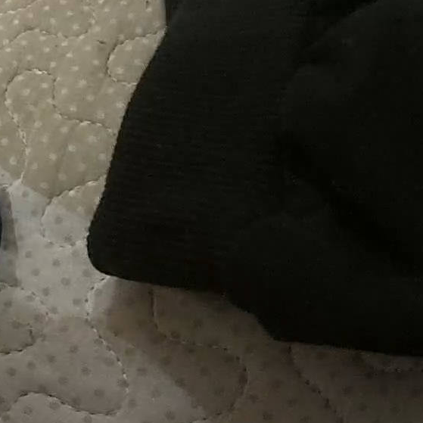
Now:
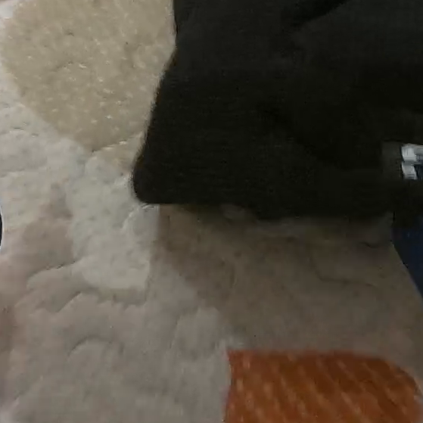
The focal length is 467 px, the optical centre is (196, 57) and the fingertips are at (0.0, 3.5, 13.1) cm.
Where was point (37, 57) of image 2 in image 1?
out of view
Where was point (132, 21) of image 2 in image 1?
[109, 9]
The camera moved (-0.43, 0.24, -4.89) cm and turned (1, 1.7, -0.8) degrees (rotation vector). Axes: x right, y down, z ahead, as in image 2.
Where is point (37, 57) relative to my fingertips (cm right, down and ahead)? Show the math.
Match in image 1: out of view, so can't triangulate
Estimated depth ≈ 17.3 cm
Right of the camera ≈ -6.1 cm
Down from the camera ≈ 0.0 cm
From the fingertips = (right, down, depth) - fingertips = (-6.1, 0.0, 17.3) - (0.0, 3.5, 13.1) = (-6.1, -3.5, 4.2) cm
Between the fingers? no
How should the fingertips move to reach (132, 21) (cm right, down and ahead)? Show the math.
Match in image 1: (109, 9)
Lens distortion: small
With the camera's turn undone = (109, 9) rotated by (-1, -1.7, 0.8) degrees = (95, 16)
Shift in x = 95 - 132 = -37 px
Pixels from centre = 95 - 196 = -101 px
Depth = (focal length * move right - pixels from centre * move ahead) / shift = (467 * (-0.43) - (-101) * (-4.89)) / (-37) = (-200.81 - 493.89) / (-37) = -694.7 / (-37) = 18.8 cm
Right of the camera = (x - centre x) * depth / focal length = (132 - 196) * 18.8 / 467 = -2.6 cm
Down from the camera = (y - centre y) * depth / focal length = (21 - 57) * 18.8 / 467 = -1.4 cm
From the fingertips = (right, down, depth) - fingertips = (-2.6, -1.4, 18.8) - (0.0, 3.5, 13.1) = (-2.6, -4.9, 5.7) cm
Between the fingers? no
